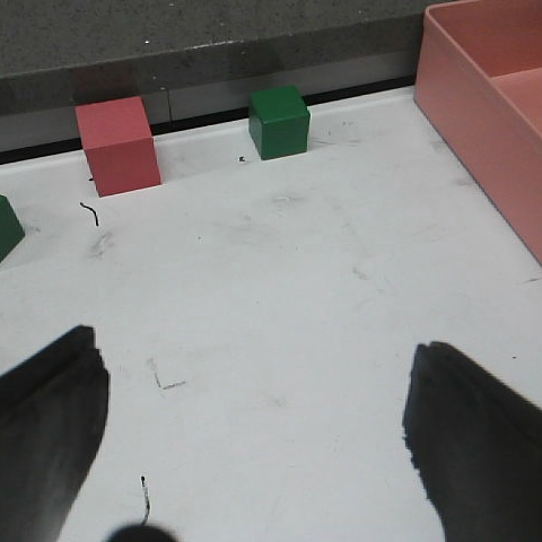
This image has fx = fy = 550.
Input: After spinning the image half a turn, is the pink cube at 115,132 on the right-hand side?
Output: Yes.
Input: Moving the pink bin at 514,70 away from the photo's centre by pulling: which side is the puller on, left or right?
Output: Right.
